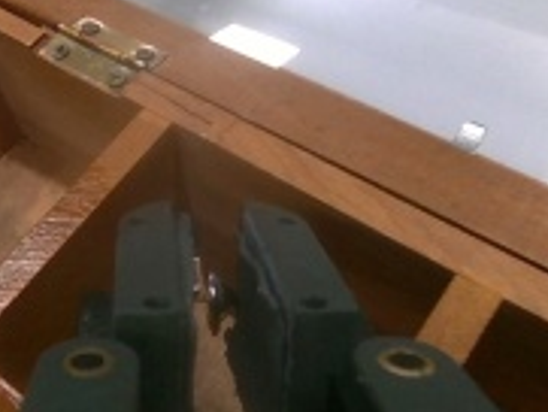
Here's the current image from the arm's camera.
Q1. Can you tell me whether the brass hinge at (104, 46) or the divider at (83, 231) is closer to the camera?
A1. The divider

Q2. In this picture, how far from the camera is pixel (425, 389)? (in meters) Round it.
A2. Approx. 0.07 m

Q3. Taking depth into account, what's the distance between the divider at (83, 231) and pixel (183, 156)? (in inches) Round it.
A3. Approx. 1 in

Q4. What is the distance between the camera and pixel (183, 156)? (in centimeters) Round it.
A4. Approx. 13 cm

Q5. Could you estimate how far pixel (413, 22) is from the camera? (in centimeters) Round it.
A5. Approx. 20 cm

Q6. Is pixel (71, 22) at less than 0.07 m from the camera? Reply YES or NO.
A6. NO

